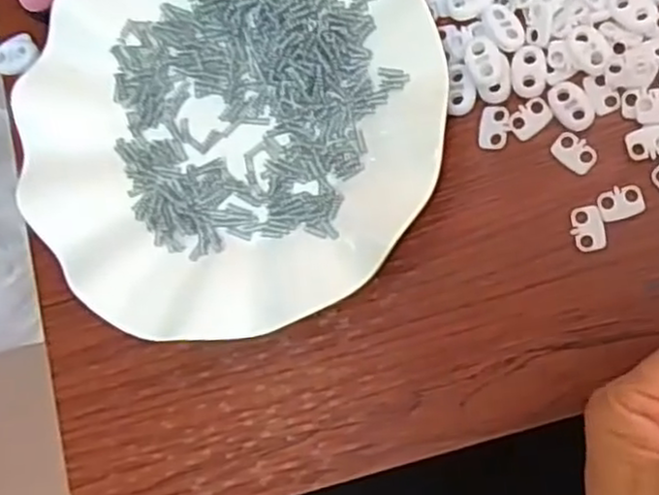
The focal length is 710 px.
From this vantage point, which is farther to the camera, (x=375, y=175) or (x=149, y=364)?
(x=149, y=364)

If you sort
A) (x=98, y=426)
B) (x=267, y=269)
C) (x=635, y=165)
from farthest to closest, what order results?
(x=98, y=426), (x=267, y=269), (x=635, y=165)

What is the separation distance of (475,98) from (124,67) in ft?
0.526

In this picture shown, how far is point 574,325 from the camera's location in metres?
0.276

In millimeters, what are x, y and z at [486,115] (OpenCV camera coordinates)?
(68, -57, 296)

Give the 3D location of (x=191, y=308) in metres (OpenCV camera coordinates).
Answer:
(-0.053, 0.024, 0.312)

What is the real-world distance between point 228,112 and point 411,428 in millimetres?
161

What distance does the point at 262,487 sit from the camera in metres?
0.317

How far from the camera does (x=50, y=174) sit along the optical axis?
1.125ft

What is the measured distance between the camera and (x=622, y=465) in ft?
0.699

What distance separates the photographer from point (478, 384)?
28.7 cm

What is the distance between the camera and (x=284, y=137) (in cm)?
32.2

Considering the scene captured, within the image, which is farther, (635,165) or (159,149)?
(159,149)

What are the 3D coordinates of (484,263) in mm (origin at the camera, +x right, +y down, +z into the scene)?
(66, 7, 294)

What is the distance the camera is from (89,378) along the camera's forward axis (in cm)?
34.3

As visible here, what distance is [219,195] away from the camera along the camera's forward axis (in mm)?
331

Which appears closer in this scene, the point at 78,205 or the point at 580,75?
the point at 580,75

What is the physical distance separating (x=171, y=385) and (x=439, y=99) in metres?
0.169

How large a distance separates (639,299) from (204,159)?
0.199 metres

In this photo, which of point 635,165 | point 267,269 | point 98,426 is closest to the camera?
point 635,165

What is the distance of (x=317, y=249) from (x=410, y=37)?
0.318ft

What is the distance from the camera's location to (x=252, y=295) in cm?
30.9

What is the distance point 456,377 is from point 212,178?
13.9 cm
